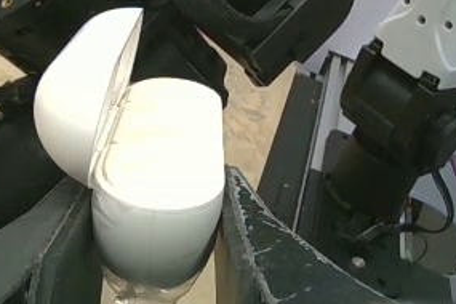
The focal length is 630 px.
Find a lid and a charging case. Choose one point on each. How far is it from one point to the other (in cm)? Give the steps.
Lid: at (79, 96), depth ≈ 10.7 cm
Charging case: at (143, 144), depth ≈ 11.9 cm
Difference in the image plane ≈ 1.4 cm
Depth difference = 11.9 - 10.7 = 1.2 cm
Distance = √(difference in the image plane² + depth difference²) = √(1.4² + 1.2²) = 1.8 cm
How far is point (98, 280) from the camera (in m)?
0.12
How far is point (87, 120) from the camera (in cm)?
10.5
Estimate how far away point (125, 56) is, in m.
0.12
